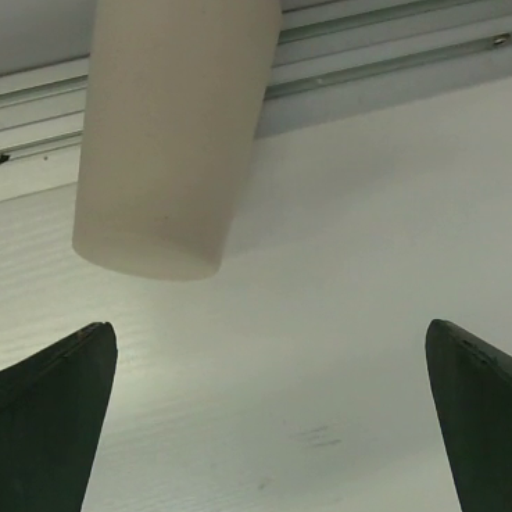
How far ahead, along the approach direction, is the beige cup seen at (174, 101) from the gripper fingers? Give it in cm. Just the number.
Answer:
11
How far do I shift left or right to line up with the beige cup seen at (174, 101)? Give it in cm.
Answer:
4 to the left
